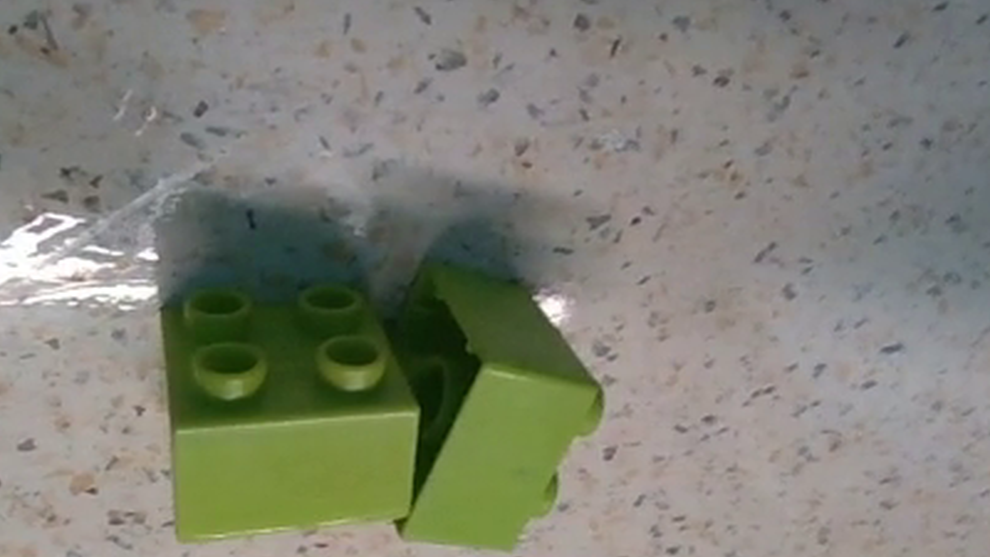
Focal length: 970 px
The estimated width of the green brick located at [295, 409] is 3.1 cm.
